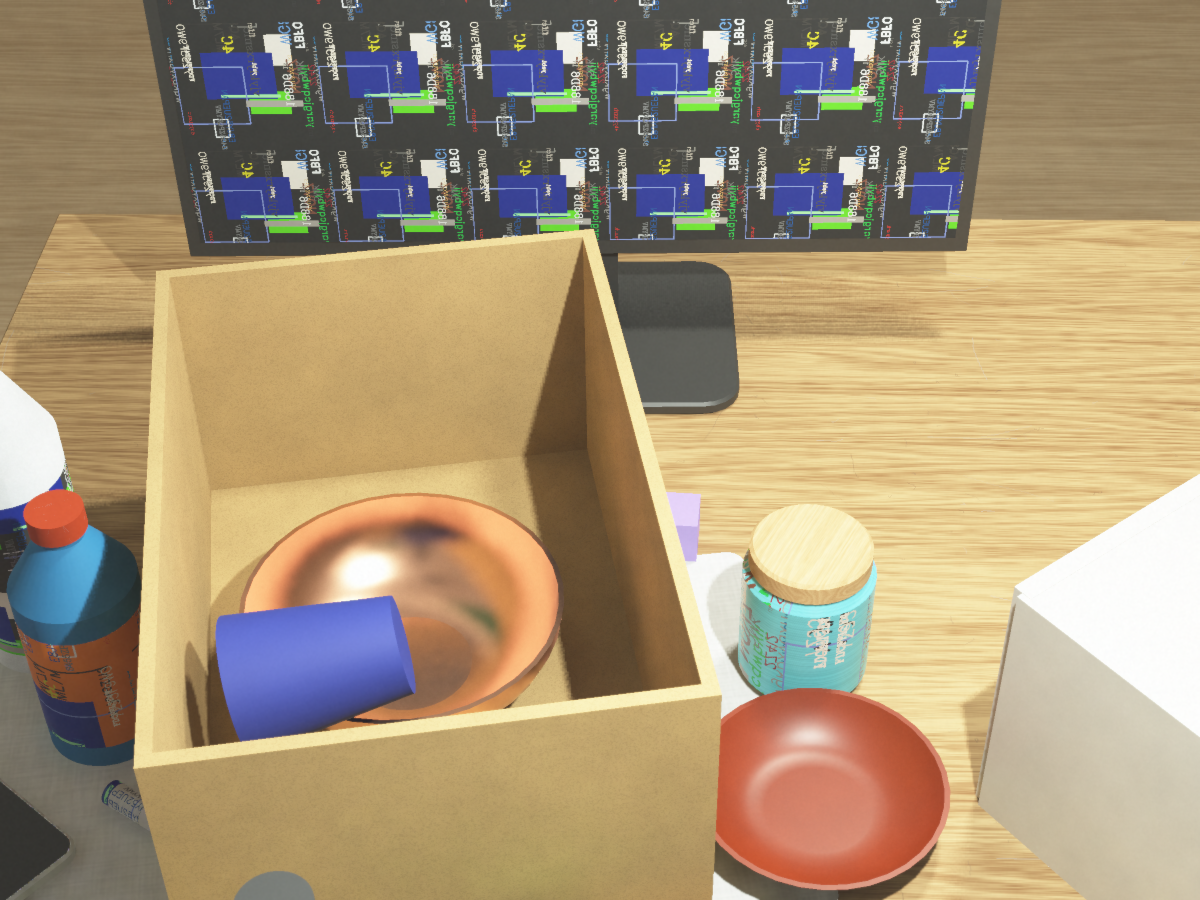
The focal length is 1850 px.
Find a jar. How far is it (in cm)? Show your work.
Location: (806, 600)
Edges: (803, 687), (813, 504)
Size in the image = √((813 - 803)² + (687 - 504)²) = 183 px
Physical size ≈ 10.2 cm
Distance = focal length × physical size / size in the image = 1850 × 10.2 / 183 = 103.1 cm
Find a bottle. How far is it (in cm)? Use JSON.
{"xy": [79, 629], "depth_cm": 95.6}
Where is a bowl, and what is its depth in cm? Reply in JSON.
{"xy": [827, 789], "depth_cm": 100.1}
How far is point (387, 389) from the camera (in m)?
1.16
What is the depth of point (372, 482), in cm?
119.7
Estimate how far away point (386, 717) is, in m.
1.04
